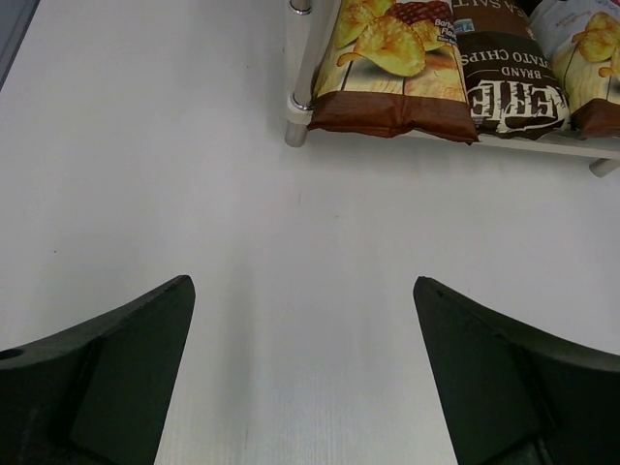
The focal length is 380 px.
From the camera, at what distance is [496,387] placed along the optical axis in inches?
3.38

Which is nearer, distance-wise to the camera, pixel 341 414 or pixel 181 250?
pixel 341 414

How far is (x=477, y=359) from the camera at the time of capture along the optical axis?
0.313 feet

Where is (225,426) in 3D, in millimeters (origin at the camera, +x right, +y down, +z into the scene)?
(-73, 162, 319)

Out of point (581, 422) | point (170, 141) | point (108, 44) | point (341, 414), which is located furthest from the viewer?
point (108, 44)

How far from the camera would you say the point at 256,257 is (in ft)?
1.280

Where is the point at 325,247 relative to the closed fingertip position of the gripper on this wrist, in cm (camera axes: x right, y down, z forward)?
(1.7, -0.7, 26.1)

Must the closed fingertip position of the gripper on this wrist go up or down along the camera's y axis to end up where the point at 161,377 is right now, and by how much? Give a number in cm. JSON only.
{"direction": "down", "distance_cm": 2.4}

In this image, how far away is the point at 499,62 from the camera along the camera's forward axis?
0.421 m

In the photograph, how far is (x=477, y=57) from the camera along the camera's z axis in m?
0.424

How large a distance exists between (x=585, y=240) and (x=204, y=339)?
48.9 centimetres

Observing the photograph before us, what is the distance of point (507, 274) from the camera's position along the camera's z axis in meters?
0.444

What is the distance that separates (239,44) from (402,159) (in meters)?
0.275

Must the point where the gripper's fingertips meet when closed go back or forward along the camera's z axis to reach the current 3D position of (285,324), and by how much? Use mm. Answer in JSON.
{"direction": "forward", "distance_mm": 217}

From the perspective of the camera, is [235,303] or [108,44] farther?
[108,44]

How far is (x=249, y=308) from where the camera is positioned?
36.6 cm

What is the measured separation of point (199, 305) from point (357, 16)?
0.326 m

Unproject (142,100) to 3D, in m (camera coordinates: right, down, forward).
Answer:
(-0.200, -0.161, 0.445)

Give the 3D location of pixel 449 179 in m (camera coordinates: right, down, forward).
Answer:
(0.178, -0.073, 0.489)

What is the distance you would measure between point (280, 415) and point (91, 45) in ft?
1.593

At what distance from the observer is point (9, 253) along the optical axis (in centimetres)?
34.3

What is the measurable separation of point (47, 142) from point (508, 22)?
0.542 m

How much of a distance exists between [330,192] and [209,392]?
0.810ft

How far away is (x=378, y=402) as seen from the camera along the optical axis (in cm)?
35.3

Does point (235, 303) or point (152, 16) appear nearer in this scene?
point (235, 303)

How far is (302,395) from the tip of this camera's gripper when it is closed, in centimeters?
23.1

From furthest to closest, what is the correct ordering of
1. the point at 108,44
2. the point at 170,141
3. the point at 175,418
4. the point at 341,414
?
the point at 108,44
the point at 170,141
the point at 341,414
the point at 175,418
